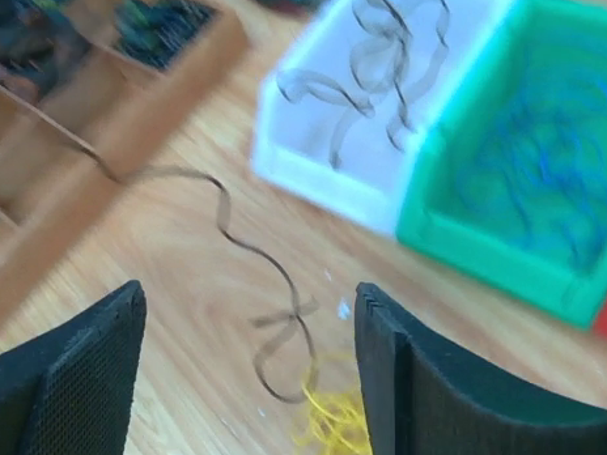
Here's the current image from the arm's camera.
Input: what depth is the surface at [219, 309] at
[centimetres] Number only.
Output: 40.3
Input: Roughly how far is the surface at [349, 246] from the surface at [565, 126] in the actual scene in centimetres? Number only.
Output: 17.5
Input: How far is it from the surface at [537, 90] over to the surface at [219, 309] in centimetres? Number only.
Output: 28.3
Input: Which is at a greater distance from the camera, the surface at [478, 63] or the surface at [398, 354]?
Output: surface at [478, 63]
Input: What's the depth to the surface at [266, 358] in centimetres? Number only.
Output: 37.9
